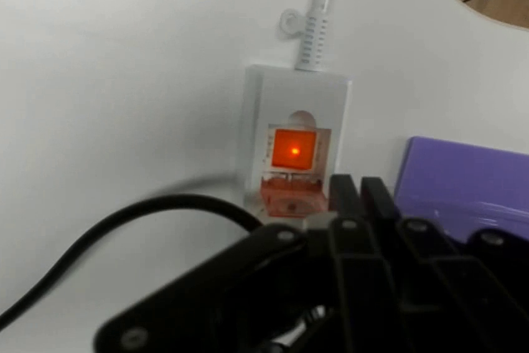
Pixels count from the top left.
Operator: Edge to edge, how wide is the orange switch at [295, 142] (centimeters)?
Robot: 2.3 centimetres.
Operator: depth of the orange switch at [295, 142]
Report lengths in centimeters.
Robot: 25.2 centimetres.
